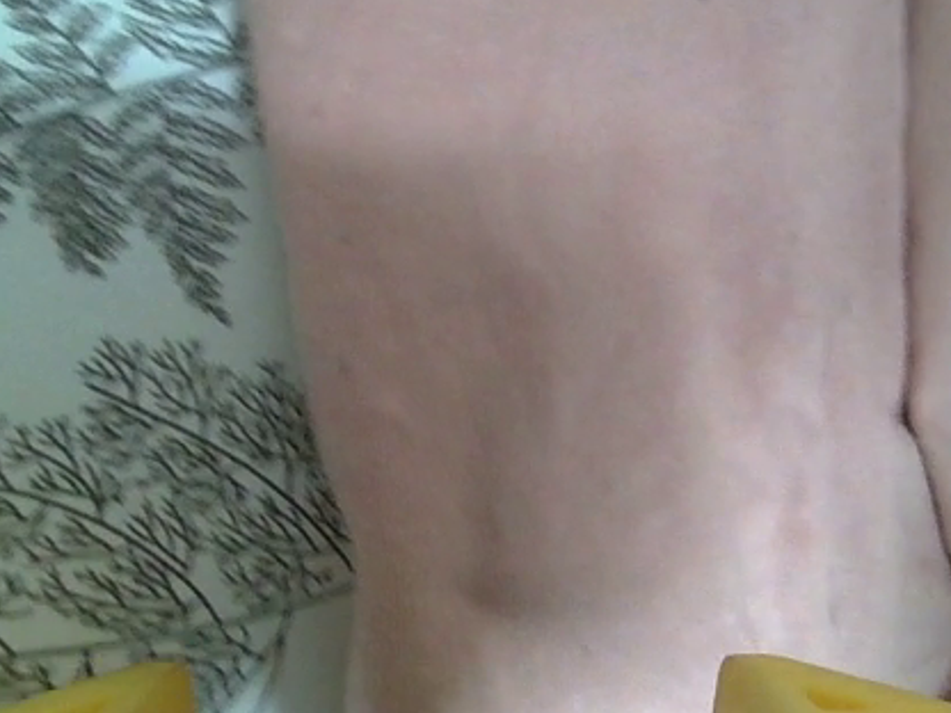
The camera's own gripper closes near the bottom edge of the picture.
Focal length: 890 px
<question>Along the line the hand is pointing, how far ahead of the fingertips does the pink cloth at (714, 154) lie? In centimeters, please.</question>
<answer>6.6 centimeters in the pointing direction.</answer>
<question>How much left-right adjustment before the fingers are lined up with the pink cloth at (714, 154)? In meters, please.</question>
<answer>It's 0.039 meters to the right.</answer>
